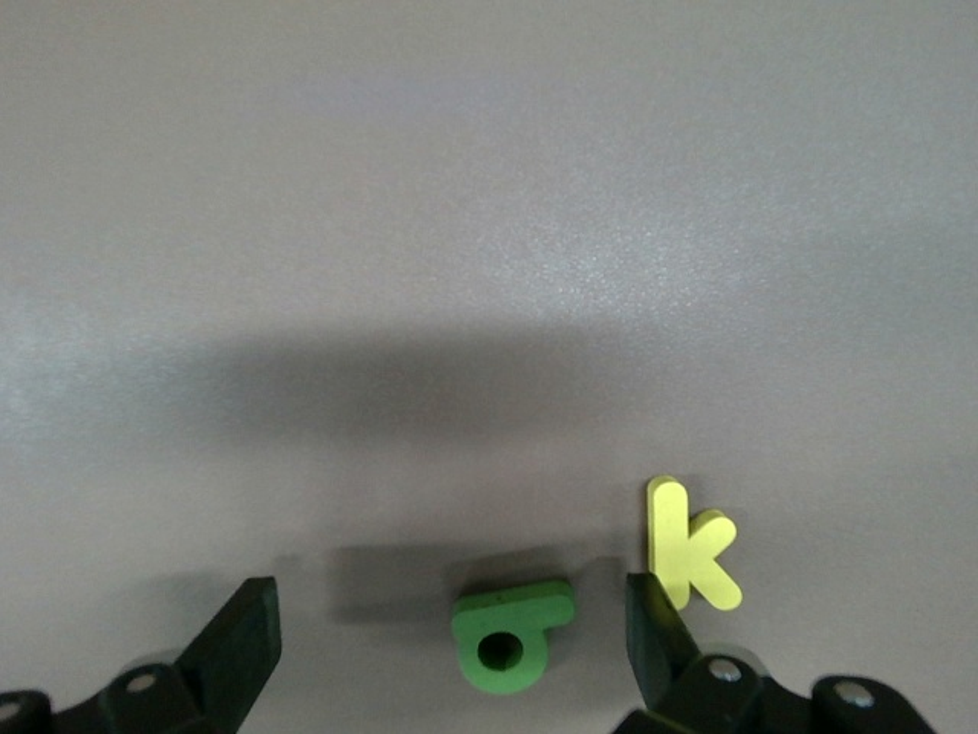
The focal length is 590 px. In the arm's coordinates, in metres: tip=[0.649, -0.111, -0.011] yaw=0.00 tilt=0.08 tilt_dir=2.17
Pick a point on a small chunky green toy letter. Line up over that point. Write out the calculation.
Small chunky green toy letter: pixel (500, 627)
Going straight down, the gripper lands at: (453, 584)
Gap right in the picture ≈ 0.013 m
Gap up in the picture ≈ -0.006 m
Picture right, in the arm's axes = (cos(yaw), sin(yaw)) = (cos(0.00), sin(0.00)) = (1.000, 0.000)
Picture up, in the arm's axes = (-sin(yaw), cos(yaw)) = (0.000, 1.000)
Move = gap right × picture right + gap up × picture up = 0.013 × (1.000, 0.000) + (-0.006) × (0.000, 1.000) = (0.013, -0.006) m
New position = tip + move = (0.649, -0.111) + (0.013, -0.006) = (0.662, -0.117) m
Distance to move = √(0.013² + (-0.006)²) = 0.014 m
Lined up already (within 0.02 m)? 0.014 < 0.02, so yes
